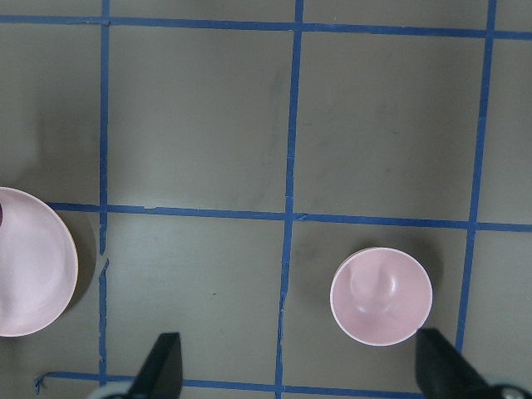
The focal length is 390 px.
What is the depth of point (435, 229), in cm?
49.9
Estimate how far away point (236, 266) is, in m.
0.513
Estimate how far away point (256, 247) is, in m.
0.509
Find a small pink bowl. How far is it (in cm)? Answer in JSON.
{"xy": [381, 290], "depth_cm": 50.8}
